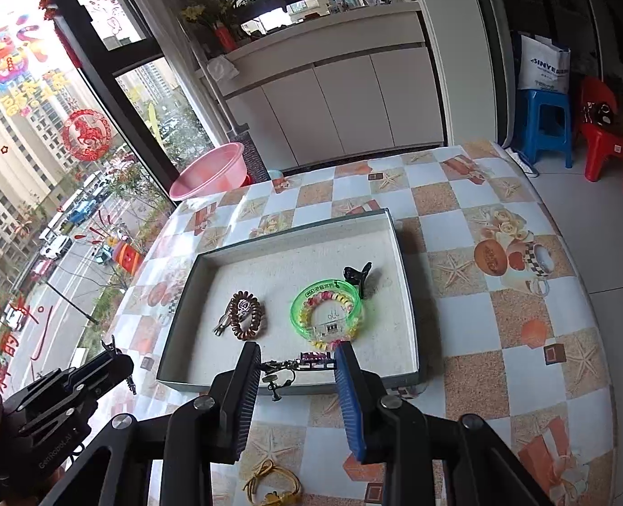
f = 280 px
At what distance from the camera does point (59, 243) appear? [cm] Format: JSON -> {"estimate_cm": 67.8}
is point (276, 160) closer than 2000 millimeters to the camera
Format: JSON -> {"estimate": true}
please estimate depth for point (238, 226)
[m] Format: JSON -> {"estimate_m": 0.487}
